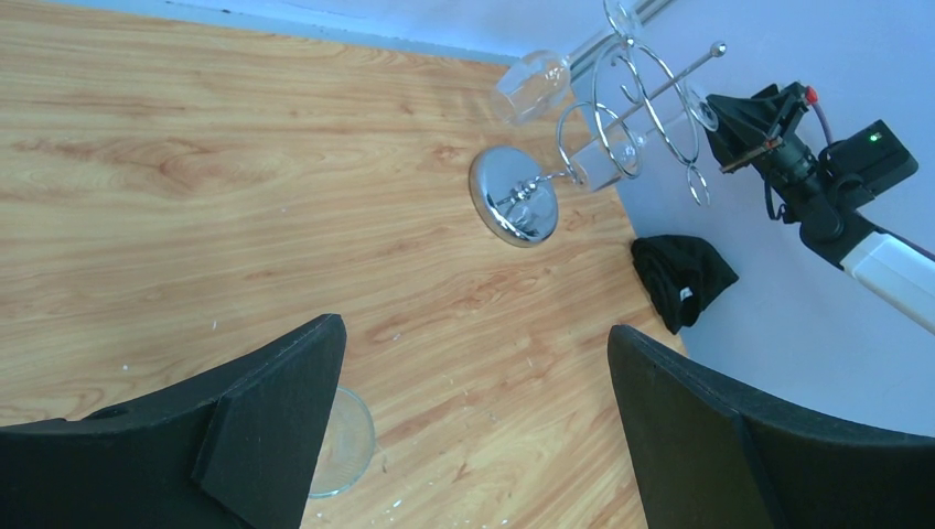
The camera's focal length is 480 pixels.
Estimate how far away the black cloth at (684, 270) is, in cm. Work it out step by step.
Real span ≈ 13.4 cm
Opposite edges: (666, 235), (704, 307)
Apparent span = sqrt((704 - 666)^2 + (307 - 235)^2) = 81 px
Depth = focal length * real span / apparent span = 480 * 13.4 / 81 = 79.4 cm
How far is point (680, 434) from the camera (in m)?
0.094
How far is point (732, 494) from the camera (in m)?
0.075
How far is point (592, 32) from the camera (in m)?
0.840
